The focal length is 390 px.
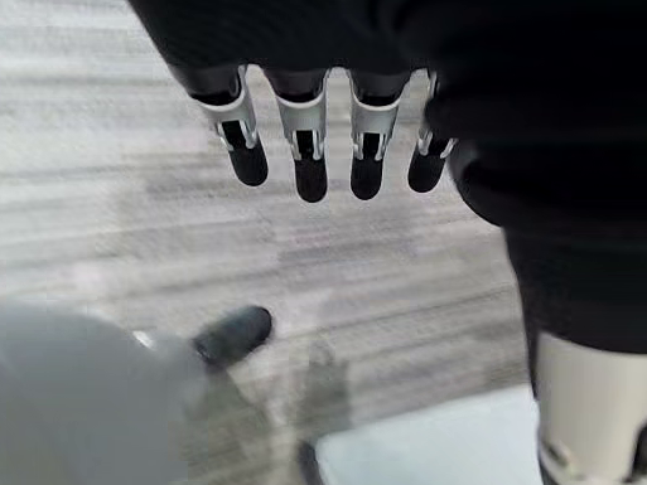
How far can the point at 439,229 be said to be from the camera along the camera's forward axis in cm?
80.9

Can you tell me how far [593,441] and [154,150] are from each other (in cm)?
69.9

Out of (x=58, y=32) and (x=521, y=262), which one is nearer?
(x=521, y=262)

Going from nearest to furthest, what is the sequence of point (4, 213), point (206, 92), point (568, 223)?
point (568, 223) → point (206, 92) → point (4, 213)

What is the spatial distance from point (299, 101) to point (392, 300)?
25.33 inches

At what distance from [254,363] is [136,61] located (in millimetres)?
533

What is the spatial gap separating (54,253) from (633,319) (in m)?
0.715

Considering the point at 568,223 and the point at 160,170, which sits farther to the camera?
the point at 160,170

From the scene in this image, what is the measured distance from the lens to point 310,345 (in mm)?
689

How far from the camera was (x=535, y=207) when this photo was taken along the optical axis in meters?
0.059

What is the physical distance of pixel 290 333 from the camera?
2.235ft

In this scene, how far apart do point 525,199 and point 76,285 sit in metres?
0.689

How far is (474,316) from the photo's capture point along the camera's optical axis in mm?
811

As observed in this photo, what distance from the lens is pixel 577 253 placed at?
5.9 cm

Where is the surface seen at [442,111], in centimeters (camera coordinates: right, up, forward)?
(1.9, 2.1, 6.5)

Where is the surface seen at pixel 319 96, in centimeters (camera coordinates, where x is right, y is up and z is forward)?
(-0.1, 5.5, 15.1)

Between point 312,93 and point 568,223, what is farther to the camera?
point 312,93

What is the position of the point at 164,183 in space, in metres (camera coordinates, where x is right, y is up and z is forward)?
(-0.257, 0.095, 0.658)

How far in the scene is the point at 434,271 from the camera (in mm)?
794

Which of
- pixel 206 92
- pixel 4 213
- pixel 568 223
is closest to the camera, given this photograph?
pixel 568 223

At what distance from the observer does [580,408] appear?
68 millimetres

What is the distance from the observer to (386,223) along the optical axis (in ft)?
2.519

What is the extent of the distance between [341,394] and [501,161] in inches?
27.39
